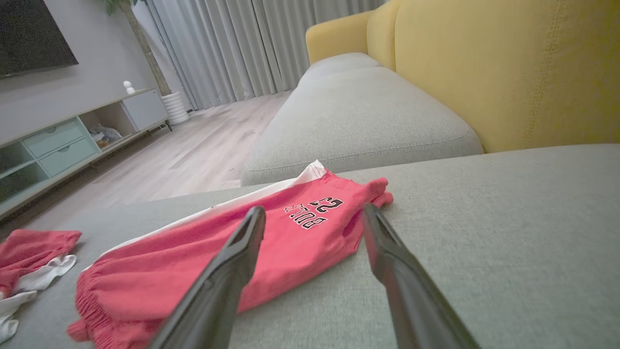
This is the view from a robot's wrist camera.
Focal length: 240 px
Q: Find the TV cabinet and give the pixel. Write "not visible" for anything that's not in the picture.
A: (72,140)
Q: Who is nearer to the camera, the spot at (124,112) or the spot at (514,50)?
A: The spot at (514,50).
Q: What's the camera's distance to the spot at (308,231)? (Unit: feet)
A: 0.8 feet.
